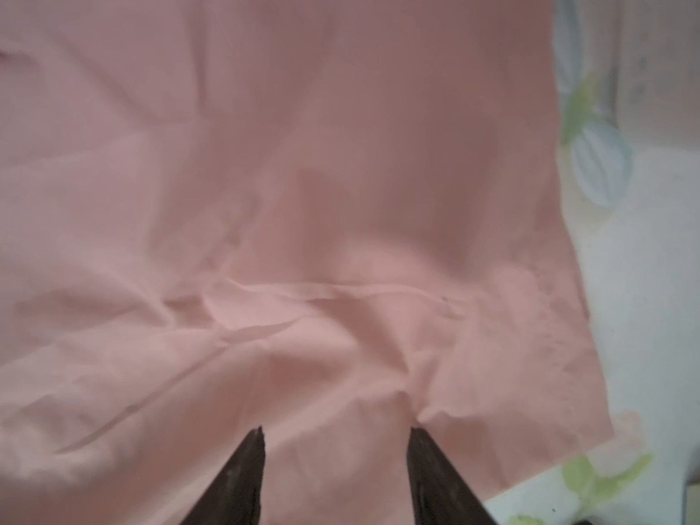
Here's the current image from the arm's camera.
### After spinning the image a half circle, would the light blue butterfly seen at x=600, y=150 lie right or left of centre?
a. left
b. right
a. left

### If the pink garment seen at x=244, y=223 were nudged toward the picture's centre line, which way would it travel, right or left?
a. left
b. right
b. right

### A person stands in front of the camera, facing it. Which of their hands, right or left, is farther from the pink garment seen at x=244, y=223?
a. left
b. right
a. left

